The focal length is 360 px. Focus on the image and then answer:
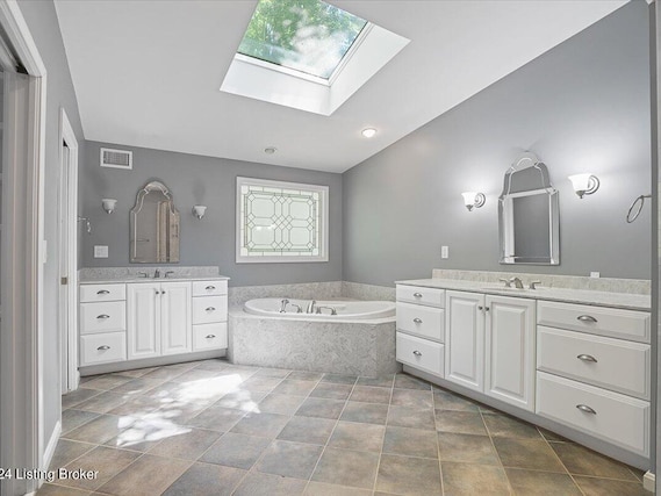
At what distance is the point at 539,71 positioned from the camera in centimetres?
276

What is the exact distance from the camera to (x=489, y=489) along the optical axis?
166cm

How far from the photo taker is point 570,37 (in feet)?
8.37

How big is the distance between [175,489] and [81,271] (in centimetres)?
265

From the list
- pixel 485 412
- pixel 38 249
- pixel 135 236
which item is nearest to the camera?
pixel 38 249

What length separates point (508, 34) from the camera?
8.33ft

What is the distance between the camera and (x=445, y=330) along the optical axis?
9.27 ft

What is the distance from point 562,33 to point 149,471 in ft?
12.2

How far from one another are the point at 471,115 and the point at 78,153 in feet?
11.2

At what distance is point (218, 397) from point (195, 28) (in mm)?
2557

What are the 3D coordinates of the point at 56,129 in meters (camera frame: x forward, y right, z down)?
(2.11, -1.56, -0.68)

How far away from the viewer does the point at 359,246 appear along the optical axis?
4.77 meters

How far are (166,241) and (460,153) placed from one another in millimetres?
3183

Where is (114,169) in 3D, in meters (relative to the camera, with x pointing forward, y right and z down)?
(3.78, -2.21, -0.81)

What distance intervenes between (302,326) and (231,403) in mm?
967

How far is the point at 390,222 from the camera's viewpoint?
13.9 feet

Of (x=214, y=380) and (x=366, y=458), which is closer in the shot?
(x=366, y=458)

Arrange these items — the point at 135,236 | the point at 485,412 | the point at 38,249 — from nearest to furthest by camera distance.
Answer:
the point at 38,249 < the point at 485,412 < the point at 135,236

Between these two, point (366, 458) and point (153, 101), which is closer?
point (366, 458)

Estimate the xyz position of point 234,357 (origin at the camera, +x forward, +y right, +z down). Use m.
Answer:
(3.58, -0.94, 1.07)

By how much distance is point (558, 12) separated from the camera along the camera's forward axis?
2.34 m

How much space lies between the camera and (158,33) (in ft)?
7.81

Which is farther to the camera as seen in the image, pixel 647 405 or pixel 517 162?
pixel 517 162
